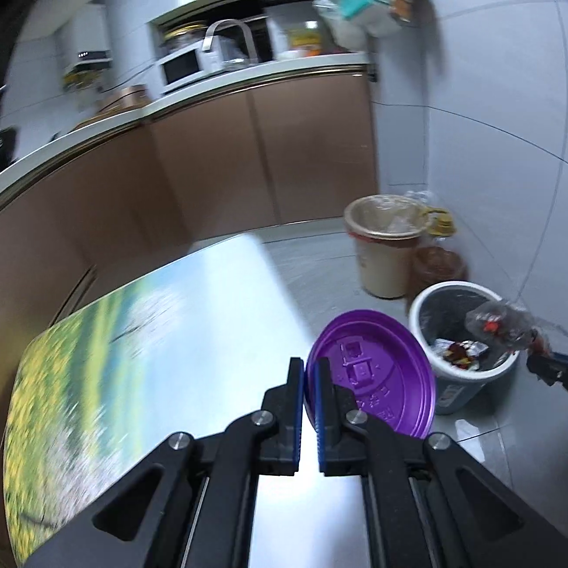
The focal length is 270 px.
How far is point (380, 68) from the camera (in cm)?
60.9
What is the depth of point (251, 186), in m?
1.062
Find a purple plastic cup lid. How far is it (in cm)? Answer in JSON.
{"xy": [375, 355], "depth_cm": 13.8}
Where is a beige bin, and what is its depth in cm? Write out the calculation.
Position in the image: (387, 225)
Edges: (348, 233), (411, 252)
Size in pixels = sqrt((411 - 348)^2 + (252 - 233)^2) = 66 px
Actual size: about 19.4 cm
Distance from the camera = focal length * actual size / size in pixels = 270 * 19.4 / 66 = 79.4 cm
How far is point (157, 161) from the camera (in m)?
0.913
